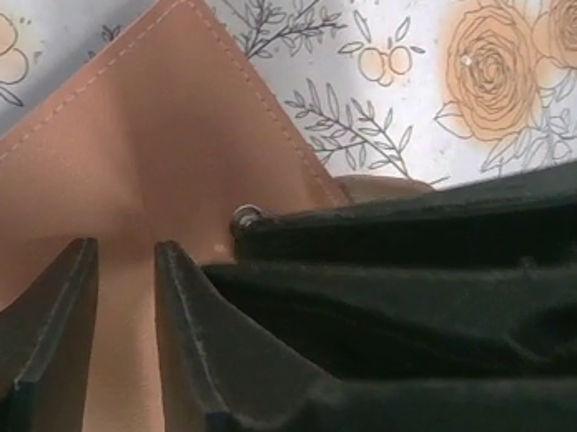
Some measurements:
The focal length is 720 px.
### Which of these two is further from the camera: the spot at pixel (x=125, y=344), the spot at pixel (x=55, y=369)? Reply in plain English.
The spot at pixel (x=125, y=344) is further away.

### Please tell me the depth of the spot at pixel (x=226, y=391) as seen from the camera. Reply in plain English.
Somewhere near 7.6 cm.

### For this image, determine the depth of the spot at pixel (x=424, y=57). Reply in plain English.
Depth: 21.6 cm.

### Relative to the camera, is the spot at pixel (x=220, y=210) nearer than the spot at pixel (x=473, y=12)? Write 1 for yes and 0 for no.
1

### Report the point-to-point distance between the spot at pixel (x=220, y=210) and the spot at pixel (x=125, y=344). Reply in plain English.
It comes to 3.8 cm.

